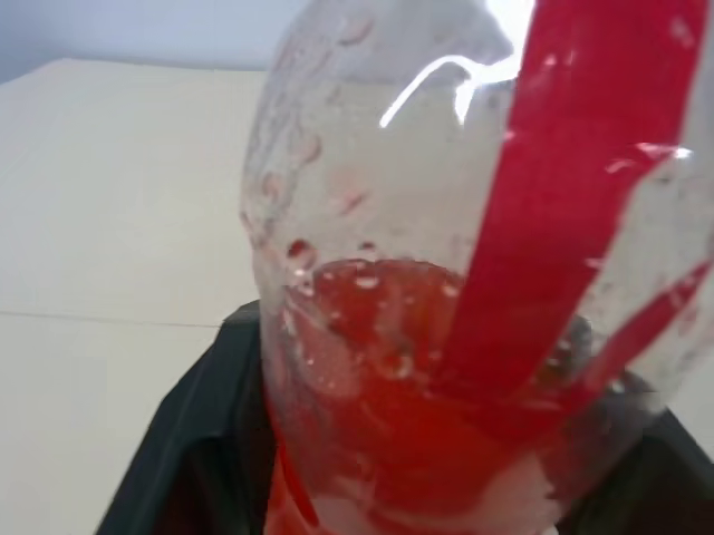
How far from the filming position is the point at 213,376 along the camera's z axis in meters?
0.063

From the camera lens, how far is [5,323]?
0.189 meters

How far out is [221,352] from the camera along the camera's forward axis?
0.219 feet

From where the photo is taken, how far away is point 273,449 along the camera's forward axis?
7.0 centimetres
